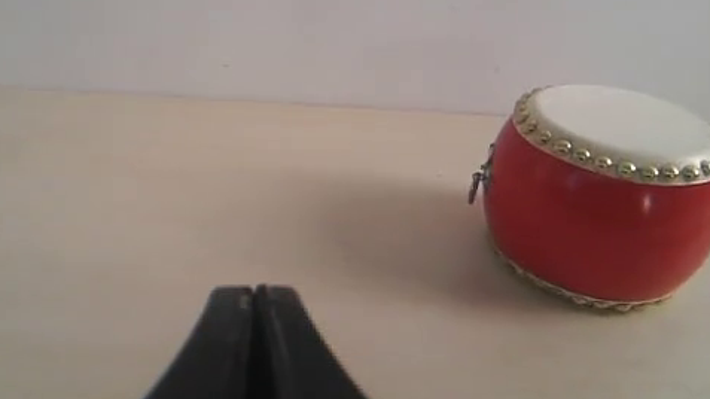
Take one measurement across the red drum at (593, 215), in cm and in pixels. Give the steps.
True span ≈ 14.2 cm
Endpoints: (556, 292), (651, 97)
Span in pixels = √((651 − 556)² + (292 − 97)²) = 217 px
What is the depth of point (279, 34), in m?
0.680
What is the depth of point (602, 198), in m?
0.413
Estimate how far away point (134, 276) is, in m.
0.463
